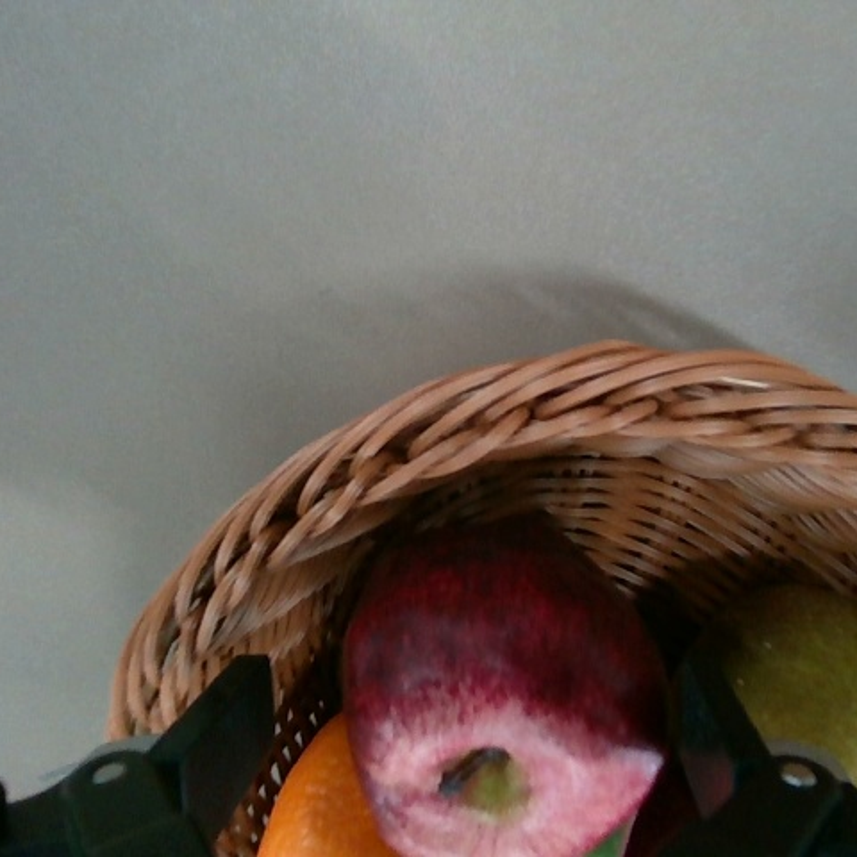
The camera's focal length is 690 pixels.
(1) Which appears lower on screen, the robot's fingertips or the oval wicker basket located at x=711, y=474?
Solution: In the camera image, the robot's fingertips appear lower than the oval wicker basket located at x=711, y=474.
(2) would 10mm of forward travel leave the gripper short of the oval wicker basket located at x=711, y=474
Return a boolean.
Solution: True
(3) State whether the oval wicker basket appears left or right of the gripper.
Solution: That's right.
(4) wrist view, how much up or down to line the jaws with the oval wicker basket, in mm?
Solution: Shift 50mm up to line up.
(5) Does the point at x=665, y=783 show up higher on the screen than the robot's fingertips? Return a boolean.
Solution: False.
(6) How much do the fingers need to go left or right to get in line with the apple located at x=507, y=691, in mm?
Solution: Roughly 8mm right for the apple located at x=507, y=691.
